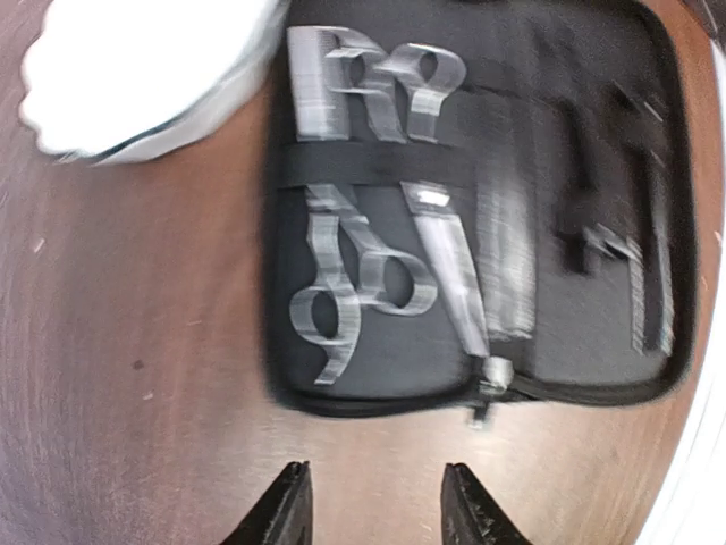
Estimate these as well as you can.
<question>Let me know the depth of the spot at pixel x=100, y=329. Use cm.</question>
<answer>Approximately 16.7 centimeters.</answer>
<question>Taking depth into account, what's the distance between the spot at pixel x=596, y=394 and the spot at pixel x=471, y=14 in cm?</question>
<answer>About 20.7 centimeters.</answer>
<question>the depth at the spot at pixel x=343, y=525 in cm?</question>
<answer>The camera is 17.3 centimeters from the spot at pixel x=343, y=525.</answer>
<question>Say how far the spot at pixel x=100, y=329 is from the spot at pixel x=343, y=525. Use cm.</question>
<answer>That's roughly 16.5 centimeters.</answer>
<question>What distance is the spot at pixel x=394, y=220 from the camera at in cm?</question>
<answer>Around 16.1 centimeters.</answer>
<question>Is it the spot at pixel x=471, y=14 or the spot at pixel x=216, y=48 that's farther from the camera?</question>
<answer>The spot at pixel x=471, y=14 is the farther one.</answer>
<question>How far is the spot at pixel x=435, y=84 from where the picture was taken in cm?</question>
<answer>It's roughly 16.0 centimeters from the lens.</answer>
